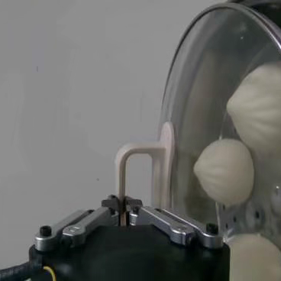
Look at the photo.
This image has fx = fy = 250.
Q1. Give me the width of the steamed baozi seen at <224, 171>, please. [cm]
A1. 6 cm

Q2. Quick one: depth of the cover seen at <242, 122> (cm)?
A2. 22 cm

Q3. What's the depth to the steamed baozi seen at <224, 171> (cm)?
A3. 27 cm

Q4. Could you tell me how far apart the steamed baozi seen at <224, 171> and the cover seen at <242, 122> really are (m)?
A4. 0.07 m

